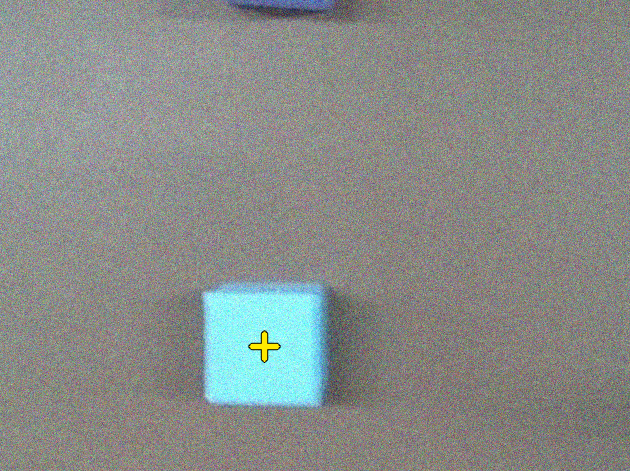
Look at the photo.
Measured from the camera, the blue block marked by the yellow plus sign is 0.435m away.
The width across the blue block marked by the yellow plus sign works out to 0.066m.
